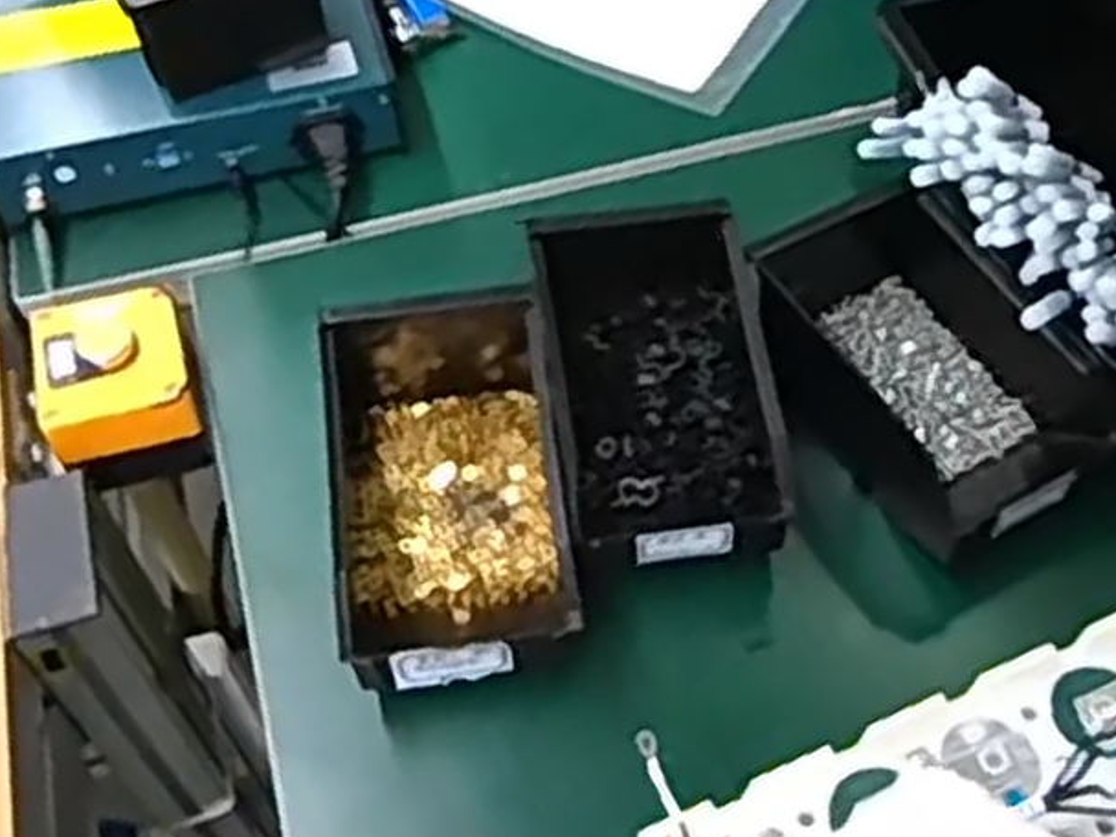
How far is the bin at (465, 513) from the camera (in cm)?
65.7
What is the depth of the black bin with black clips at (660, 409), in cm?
68.2
